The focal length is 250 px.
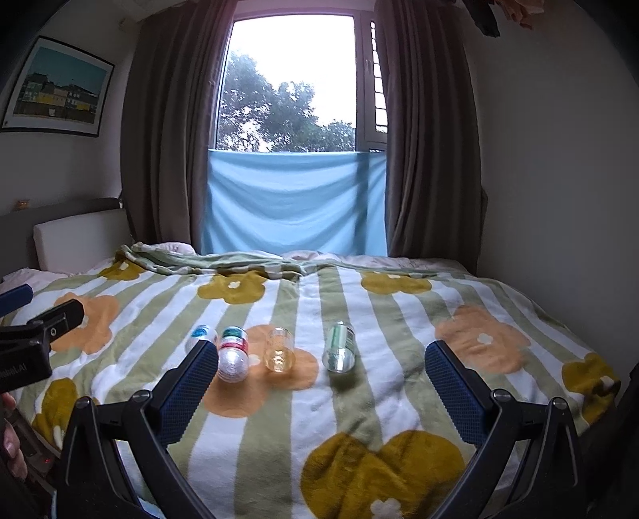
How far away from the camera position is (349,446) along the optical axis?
0.276m

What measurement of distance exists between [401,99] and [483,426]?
1.425m

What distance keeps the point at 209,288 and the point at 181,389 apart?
0.782 metres

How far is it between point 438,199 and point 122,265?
1.574 m

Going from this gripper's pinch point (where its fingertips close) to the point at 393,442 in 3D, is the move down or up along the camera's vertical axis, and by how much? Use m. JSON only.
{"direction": "down", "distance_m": 0.209}

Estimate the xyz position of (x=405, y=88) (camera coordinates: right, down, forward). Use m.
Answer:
(0.472, -1.003, 1.000)

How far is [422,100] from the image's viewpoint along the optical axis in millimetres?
985

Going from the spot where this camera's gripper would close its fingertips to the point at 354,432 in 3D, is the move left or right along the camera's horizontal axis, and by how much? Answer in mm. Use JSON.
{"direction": "right", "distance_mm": 49}

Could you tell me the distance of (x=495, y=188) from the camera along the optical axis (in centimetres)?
99.7

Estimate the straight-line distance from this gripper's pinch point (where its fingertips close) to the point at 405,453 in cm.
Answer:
28.1

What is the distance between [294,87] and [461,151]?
41.38 inches

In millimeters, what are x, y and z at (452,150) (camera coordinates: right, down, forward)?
(737, -674, 1096)

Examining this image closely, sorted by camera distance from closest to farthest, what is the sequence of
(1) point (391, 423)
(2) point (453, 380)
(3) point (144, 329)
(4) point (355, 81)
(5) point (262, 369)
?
(2) point (453, 380) → (1) point (391, 423) → (5) point (262, 369) → (3) point (144, 329) → (4) point (355, 81)

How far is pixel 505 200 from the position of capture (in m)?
0.929

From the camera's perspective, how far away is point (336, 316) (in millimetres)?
650

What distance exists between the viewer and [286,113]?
1232 millimetres

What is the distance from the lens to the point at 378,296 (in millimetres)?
719

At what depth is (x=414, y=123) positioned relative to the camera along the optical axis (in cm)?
103.0

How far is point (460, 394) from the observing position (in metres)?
0.074

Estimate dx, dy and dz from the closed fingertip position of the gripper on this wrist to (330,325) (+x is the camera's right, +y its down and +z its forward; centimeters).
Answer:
(2.6, 10.0, 48.4)

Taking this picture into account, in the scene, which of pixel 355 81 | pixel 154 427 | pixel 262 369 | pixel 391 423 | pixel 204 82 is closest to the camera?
pixel 154 427

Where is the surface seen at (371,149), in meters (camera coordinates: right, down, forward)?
(0.303, -0.714, 1.286)

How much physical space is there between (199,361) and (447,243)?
141.0cm

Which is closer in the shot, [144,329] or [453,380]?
[453,380]

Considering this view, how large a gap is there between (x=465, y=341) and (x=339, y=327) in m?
0.321

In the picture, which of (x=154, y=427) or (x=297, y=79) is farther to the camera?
(x=297, y=79)
